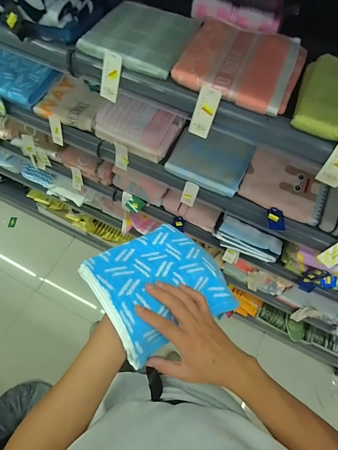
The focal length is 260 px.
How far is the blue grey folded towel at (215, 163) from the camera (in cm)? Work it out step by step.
Edge pixels: (176, 144), (245, 174)
Actual size ≈ 19.2 cm
Apparent size = √((245 − 176)² + (174 − 144)²) = 75 px
Distance from the camera = focal length × actual size / apparent size = 260 × 19.2 / 75 = 66.6 cm
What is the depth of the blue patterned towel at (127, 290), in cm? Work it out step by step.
Edge pixels: (108, 317), (213, 258)
Actual size ≈ 19.1 cm
Apparent size = √((213 − 108)² + (317 − 258)²) = 120 px
Distance from the camera = focal length × actual size / apparent size = 260 × 19.1 / 120 = 41.4 cm
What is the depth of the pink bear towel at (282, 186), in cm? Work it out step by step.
Edge pixels: (246, 170), (324, 203)
Actual size ≈ 20.6 cm
Apparent size = √((324 − 246)² + (203 − 170)²) = 85 px
Distance from the camera = focal length × actual size / apparent size = 260 × 20.6 / 85 = 63.0 cm
